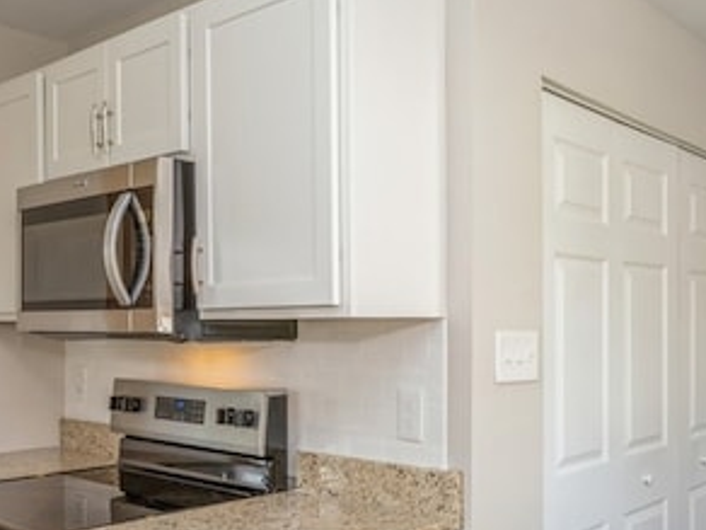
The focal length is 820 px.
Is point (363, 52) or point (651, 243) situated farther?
point (651, 243)

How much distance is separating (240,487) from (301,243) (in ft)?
2.52

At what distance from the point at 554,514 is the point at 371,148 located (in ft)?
3.51

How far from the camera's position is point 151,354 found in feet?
9.15

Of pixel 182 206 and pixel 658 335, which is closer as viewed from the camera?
pixel 182 206

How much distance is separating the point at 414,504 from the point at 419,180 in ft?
2.44

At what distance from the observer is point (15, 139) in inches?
109

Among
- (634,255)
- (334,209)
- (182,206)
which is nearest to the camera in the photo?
(334,209)

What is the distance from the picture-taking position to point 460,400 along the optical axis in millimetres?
1823

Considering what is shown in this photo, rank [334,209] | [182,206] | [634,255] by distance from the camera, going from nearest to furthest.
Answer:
[334,209] → [182,206] → [634,255]

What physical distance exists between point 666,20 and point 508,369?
1383mm

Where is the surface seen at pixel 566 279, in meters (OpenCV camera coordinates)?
(0.58, 0.04, 2.18)

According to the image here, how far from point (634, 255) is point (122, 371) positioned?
1.74 meters

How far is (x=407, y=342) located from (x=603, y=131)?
0.91 metres

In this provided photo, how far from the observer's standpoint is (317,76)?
1762 millimetres

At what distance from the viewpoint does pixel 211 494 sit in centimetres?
222

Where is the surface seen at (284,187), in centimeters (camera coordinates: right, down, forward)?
(-14, -16, 184)

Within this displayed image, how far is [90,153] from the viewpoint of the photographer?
245cm

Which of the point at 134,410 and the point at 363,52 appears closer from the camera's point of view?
the point at 363,52

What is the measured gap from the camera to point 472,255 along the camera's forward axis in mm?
1843

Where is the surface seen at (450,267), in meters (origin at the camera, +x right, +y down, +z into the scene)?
(0.23, 0.01, 1.88)

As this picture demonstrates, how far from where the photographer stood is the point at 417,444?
1.91m

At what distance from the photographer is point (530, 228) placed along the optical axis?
200 cm
